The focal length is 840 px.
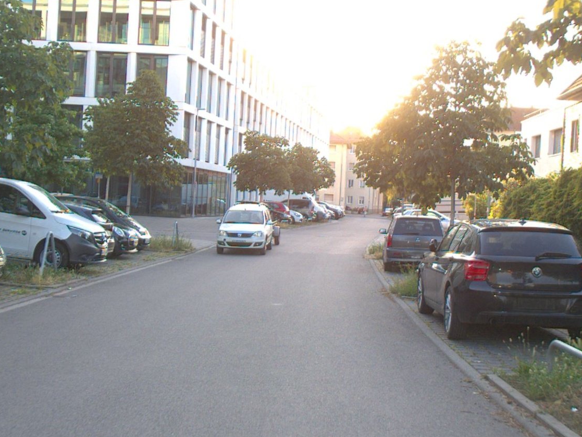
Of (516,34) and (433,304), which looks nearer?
(516,34)

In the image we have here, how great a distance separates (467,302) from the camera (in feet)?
31.9

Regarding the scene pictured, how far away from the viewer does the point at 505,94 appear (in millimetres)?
17017

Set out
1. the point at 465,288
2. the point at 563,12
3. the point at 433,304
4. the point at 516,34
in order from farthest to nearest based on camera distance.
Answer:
the point at 433,304 > the point at 465,288 > the point at 516,34 > the point at 563,12

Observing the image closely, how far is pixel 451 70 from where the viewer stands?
52.8ft

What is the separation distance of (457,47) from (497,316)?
790 cm

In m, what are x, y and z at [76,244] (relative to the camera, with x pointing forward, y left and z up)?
(17.81, 4.55, -0.53)

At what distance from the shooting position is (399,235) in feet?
71.5

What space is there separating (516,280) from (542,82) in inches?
111

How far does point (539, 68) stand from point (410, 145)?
8.94 meters

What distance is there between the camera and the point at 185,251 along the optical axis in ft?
93.3

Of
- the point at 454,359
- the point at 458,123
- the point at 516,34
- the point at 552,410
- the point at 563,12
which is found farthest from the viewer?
the point at 458,123

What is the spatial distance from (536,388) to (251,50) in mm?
68038

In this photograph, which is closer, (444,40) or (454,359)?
(454,359)

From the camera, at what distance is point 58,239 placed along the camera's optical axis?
58.4 feet

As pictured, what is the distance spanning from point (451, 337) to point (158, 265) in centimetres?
1398

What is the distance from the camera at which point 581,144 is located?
103 ft

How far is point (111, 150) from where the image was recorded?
2960 centimetres

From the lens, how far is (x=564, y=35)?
705cm

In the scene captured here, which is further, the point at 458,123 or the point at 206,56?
the point at 206,56

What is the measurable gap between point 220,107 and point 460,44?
1963 inches

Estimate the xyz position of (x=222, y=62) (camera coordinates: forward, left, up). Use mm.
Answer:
(65139, 5293, 11568)

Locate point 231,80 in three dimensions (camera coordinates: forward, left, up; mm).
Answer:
(66458, 4759, 10451)
